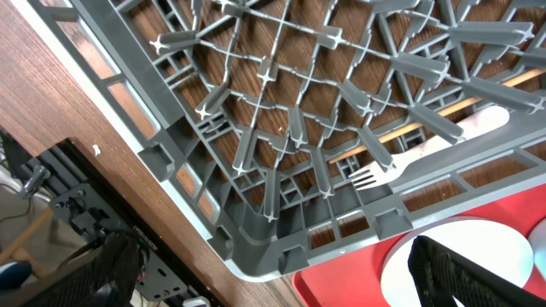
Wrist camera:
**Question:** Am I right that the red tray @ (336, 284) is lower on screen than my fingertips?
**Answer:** Yes.

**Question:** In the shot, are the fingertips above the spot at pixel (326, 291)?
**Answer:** Yes.

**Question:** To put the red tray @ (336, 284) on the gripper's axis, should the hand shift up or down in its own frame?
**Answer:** Down.

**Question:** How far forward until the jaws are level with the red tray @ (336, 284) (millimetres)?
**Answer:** Approximately 203 millimetres.

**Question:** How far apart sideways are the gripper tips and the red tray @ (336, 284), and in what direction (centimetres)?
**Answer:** Right by 9.1 centimetres.

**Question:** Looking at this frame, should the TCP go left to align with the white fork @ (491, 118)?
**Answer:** No.

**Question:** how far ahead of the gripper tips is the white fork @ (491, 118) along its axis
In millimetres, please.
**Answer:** Approximately 173 millimetres.

